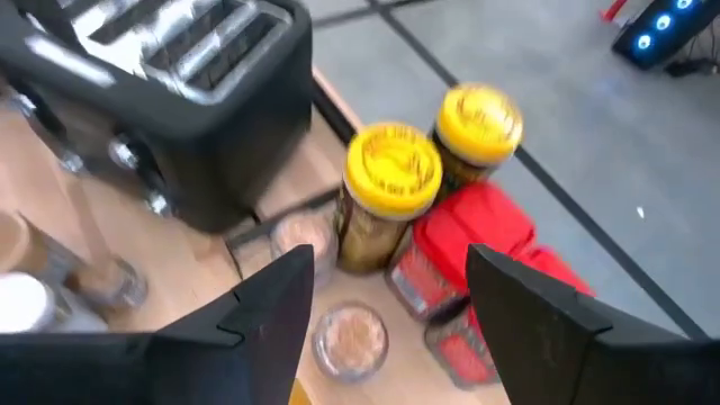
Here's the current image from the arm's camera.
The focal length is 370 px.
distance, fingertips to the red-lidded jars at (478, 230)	10.6 cm.
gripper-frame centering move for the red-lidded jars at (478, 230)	Right by 5.5 cm and down by 2.8 cm.
